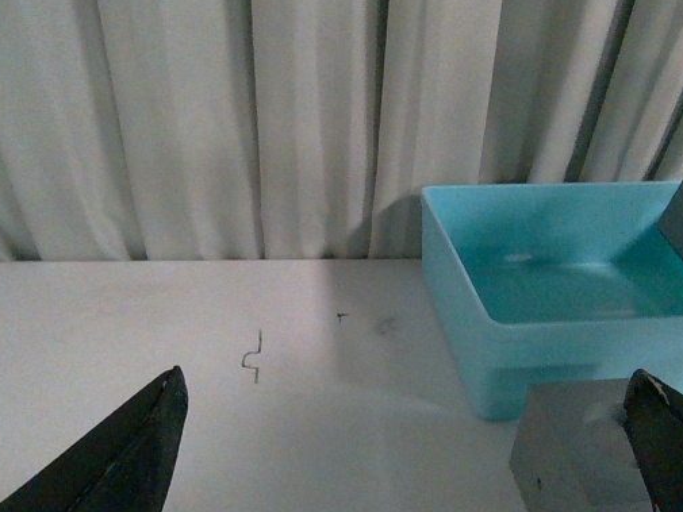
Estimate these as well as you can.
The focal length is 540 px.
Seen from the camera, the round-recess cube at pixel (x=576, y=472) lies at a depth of 11.4 inches.
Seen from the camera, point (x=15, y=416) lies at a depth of 17.1 inches.
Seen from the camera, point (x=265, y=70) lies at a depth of 19.5 inches.
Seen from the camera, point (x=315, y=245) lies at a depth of 24.5 inches.
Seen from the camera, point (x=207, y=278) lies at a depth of 23.5 inches.
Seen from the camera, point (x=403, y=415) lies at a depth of 17.0 inches.
